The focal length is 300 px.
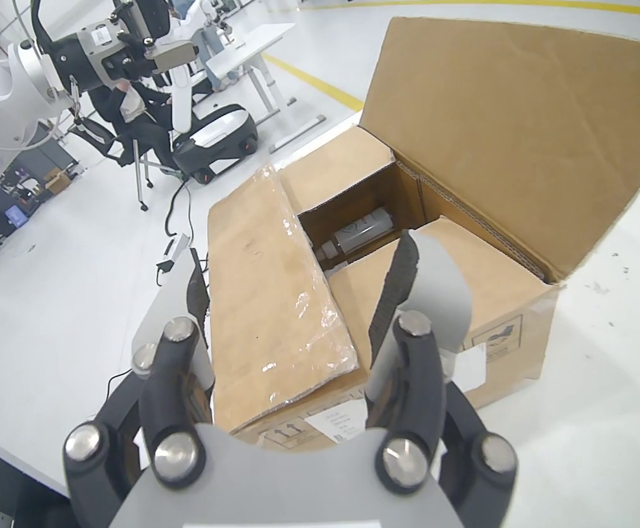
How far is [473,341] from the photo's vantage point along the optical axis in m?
0.193

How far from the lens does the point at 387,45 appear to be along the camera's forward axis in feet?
1.055

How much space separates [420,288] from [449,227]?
0.164 m

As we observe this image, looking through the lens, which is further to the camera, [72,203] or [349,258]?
[72,203]

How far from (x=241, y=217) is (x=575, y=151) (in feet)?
1.000

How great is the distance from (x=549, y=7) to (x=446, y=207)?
2.652 m

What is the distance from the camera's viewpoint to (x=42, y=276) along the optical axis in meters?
2.416

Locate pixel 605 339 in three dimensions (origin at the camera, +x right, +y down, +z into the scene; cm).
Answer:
(26.1, 7.0, 28.1)

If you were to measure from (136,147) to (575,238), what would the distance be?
2659 millimetres

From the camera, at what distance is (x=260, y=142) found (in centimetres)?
240.6

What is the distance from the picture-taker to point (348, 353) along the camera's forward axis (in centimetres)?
19.4

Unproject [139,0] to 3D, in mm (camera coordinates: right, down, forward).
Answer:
(-217, -317, 320)

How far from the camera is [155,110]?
7.149 feet

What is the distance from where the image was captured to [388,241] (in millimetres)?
449

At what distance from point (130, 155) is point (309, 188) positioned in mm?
2487

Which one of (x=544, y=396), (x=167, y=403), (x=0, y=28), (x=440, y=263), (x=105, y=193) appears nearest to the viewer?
(x=167, y=403)

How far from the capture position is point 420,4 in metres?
2.879

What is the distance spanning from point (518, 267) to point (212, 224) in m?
0.329

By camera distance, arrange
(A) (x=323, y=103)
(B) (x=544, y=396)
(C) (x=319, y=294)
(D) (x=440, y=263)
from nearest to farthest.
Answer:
(D) (x=440, y=263), (C) (x=319, y=294), (B) (x=544, y=396), (A) (x=323, y=103)

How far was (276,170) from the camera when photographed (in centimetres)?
39.6

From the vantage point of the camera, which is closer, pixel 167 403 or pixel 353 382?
pixel 167 403

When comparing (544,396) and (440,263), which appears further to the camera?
(544,396)

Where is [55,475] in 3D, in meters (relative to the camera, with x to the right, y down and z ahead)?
(-1.152, 0.929, 1.181)
